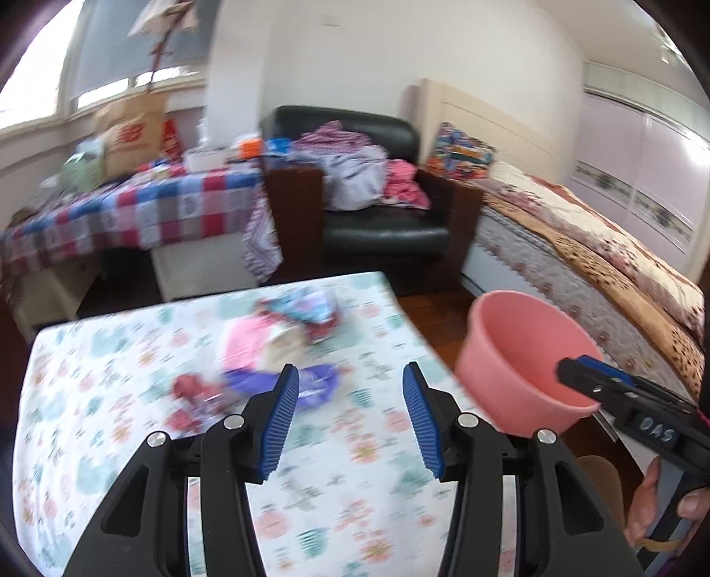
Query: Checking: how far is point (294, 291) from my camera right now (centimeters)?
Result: 32.0 centimeters
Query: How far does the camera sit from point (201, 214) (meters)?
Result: 0.718 meters
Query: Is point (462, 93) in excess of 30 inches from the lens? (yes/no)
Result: yes
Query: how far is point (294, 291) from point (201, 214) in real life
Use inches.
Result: 24.3 inches
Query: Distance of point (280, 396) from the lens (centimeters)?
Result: 9.3 centimeters
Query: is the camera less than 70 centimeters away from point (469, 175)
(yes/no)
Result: no
